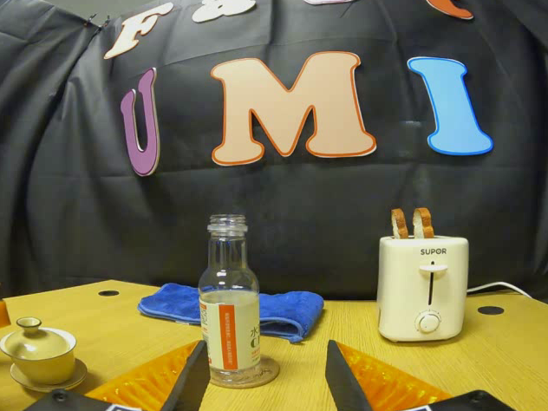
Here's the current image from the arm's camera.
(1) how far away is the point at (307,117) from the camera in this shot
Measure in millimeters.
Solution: I'd estimate 581 mm.
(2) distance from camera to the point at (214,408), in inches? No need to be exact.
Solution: Maybe 7 in.
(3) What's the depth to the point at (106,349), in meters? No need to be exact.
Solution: About 0.29 m.
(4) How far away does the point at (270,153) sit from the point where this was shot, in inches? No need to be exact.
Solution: It's roughly 24 in from the lens.
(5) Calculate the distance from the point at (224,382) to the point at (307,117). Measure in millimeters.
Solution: approx 567 mm
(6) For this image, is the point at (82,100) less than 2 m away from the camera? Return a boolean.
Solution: true
